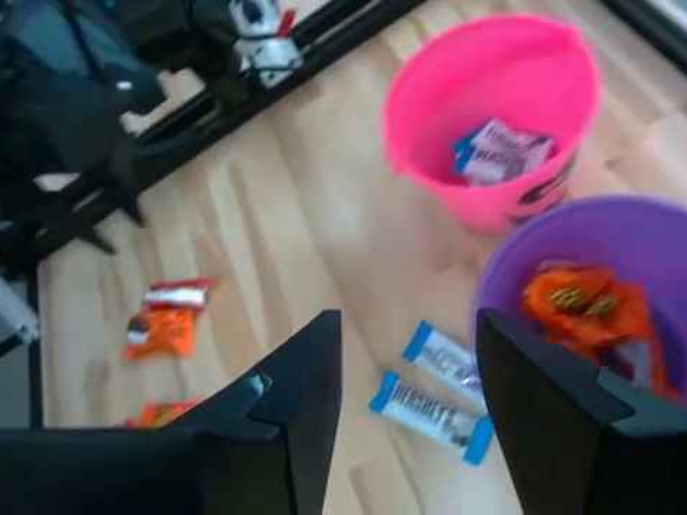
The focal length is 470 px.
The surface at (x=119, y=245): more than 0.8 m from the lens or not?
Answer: no
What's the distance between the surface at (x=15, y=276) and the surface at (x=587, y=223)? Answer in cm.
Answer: 68.6 cm
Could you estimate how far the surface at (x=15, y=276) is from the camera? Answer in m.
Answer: 0.639 m
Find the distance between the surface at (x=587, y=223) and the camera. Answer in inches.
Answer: 10.6 in
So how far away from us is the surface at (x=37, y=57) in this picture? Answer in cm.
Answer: 30.3 cm
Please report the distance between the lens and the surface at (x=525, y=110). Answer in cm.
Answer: 39.5 cm
